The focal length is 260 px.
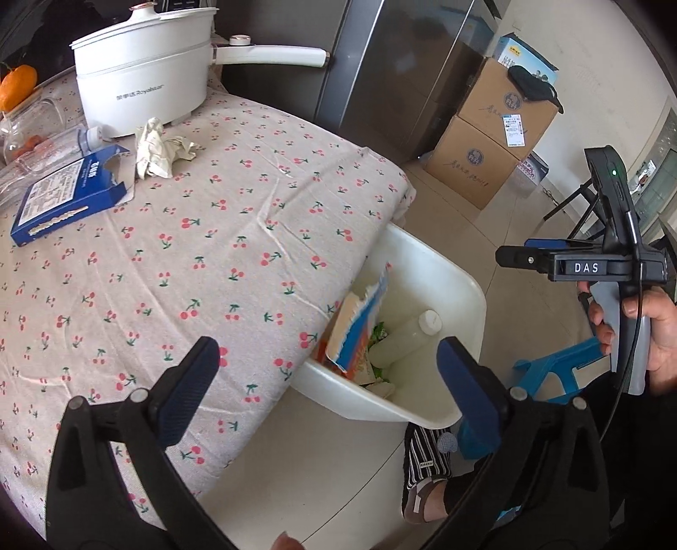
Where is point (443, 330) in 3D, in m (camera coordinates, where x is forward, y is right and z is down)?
(0.380, 0.186, 0.103)

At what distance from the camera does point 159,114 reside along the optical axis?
0.836 feet

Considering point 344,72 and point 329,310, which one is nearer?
point 329,310

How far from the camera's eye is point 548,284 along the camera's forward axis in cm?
87.5

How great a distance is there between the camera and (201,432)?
0.125m

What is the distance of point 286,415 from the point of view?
0.405m

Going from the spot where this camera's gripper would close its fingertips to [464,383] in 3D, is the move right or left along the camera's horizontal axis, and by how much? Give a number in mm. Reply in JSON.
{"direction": "right", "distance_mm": 49}

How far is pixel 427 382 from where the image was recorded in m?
0.328

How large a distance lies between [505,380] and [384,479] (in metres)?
0.443

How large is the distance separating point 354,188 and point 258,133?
158mm

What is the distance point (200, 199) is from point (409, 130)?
743 mm

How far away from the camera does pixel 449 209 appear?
906 mm

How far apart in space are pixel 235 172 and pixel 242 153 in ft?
0.130

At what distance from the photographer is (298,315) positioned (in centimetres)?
18.9

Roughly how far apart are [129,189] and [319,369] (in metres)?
0.272

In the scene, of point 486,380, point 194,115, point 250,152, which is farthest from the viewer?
point 194,115

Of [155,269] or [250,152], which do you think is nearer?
[155,269]

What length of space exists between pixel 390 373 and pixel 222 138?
489 mm

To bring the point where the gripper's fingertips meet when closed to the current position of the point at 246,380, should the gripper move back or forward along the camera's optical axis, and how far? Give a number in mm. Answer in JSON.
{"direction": "forward", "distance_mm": 23}

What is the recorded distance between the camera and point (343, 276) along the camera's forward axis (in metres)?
0.220

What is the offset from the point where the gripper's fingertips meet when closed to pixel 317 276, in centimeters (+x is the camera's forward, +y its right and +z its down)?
(8.1, -0.8, -2.6)

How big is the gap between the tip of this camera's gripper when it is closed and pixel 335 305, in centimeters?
7.8

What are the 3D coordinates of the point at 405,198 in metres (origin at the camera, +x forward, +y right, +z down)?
(0.344, 0.109, -0.095)

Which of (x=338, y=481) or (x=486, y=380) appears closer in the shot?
(x=486, y=380)

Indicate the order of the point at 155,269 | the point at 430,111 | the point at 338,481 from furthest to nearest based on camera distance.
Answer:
the point at 430,111 → the point at 338,481 → the point at 155,269

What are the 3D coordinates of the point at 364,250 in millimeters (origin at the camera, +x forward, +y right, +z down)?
(242, 34, -15)

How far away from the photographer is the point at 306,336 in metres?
0.183
